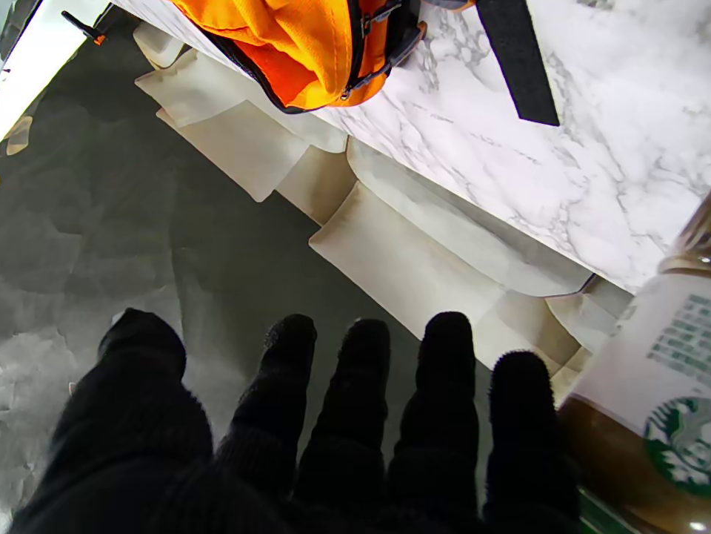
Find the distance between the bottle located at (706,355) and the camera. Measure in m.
Approximately 0.104 meters.

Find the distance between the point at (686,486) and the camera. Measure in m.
Approximately 0.095 meters.

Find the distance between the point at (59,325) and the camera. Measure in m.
Approximately 0.745 meters.

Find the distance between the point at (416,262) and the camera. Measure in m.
Approximately 0.675 meters.

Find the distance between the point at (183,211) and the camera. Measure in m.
Approximately 0.756 meters.

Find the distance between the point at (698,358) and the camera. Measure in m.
Approximately 0.104 meters.

